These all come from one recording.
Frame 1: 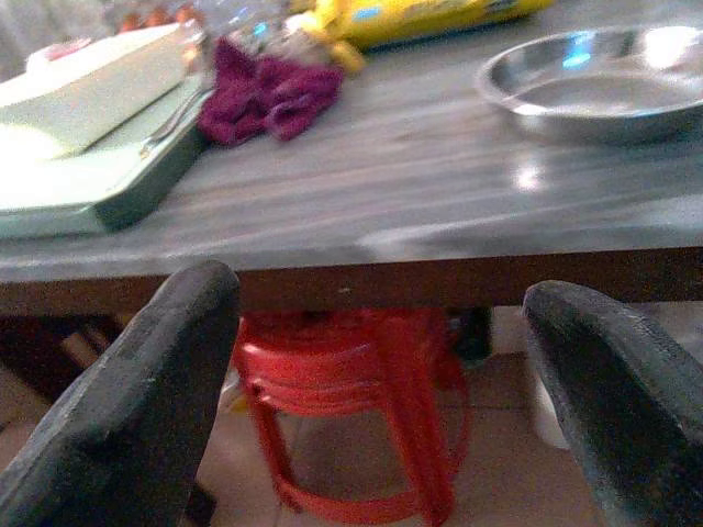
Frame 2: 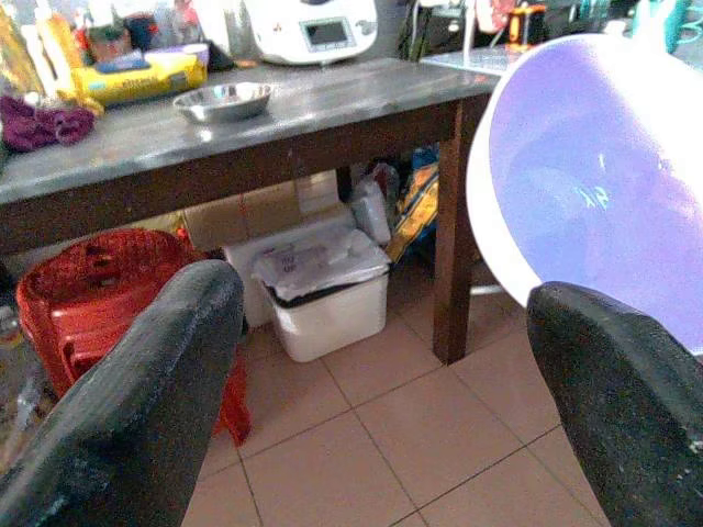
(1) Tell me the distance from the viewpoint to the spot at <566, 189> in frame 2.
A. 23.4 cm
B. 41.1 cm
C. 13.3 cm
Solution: A
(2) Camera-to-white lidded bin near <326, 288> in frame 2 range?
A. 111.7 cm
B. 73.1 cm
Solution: A
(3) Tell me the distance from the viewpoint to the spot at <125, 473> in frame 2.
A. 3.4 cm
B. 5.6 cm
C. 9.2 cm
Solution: B
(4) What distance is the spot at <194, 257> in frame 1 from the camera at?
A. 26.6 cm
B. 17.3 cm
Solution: A
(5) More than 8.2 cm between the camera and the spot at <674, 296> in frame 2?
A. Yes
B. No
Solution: A
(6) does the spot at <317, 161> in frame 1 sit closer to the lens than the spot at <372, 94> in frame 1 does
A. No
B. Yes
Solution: B
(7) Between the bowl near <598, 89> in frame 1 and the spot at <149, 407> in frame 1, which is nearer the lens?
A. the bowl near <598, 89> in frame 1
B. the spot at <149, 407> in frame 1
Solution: B
